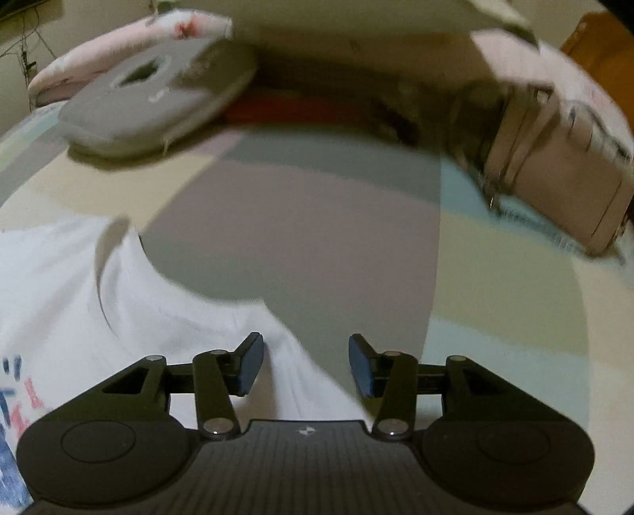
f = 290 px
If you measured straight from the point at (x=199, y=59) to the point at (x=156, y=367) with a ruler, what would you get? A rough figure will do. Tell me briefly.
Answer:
About 440 mm, straight-line.
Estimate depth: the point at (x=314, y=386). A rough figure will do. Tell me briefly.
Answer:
Looks like 155 mm.
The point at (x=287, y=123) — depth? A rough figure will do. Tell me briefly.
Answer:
362 mm from the camera.
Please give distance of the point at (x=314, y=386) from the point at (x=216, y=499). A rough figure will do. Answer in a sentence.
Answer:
My estimate is 122 mm.
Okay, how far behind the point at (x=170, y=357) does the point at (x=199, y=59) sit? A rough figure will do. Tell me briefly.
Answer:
167 mm behind.
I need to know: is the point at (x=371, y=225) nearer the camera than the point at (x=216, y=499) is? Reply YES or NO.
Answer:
NO
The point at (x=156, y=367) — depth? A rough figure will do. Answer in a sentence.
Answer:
I'd estimate 79 mm.
